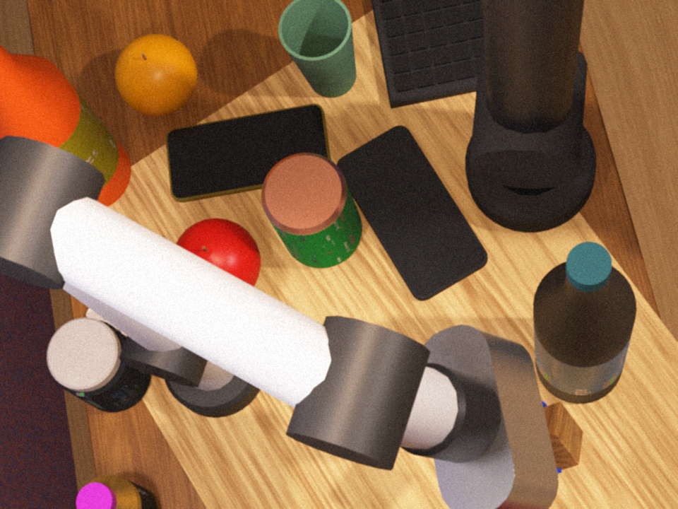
Can you measure the cup located at (320, 38) to the phone located at (412, 213)? Roughly is fine. 19 centimeters
what depth is the cup located at (320, 38) at
Roughly is fine. 127 centimeters
I'd like the distance from the camera to the spot at pixel (91, 372). Roughly is fine. 114 centimeters
Is the phone located at (412, 213) or is the spot at pixel (49, 228) the farther one from the camera? the phone located at (412, 213)
If you stretched a string from the jar located at (95, 365) straight to the spot at pixel (433, 266), how long would it be? Roughly is fine. 31 centimeters
how far away is the jar located at (95, 365) from the camera in this shot
Roughly is fine. 114 centimeters
